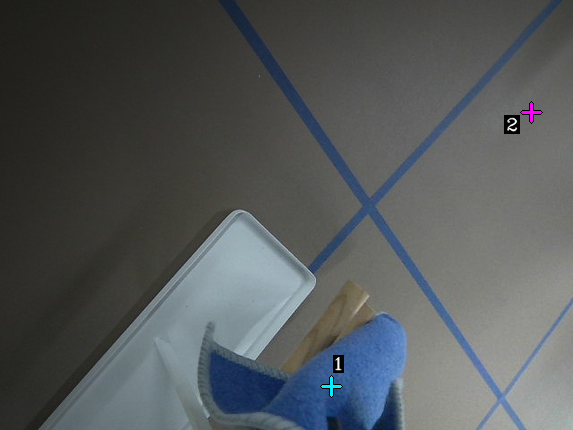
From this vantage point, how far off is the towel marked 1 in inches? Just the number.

7.2

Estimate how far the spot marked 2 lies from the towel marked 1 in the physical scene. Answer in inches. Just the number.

17.1

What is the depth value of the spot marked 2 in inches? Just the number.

18.6

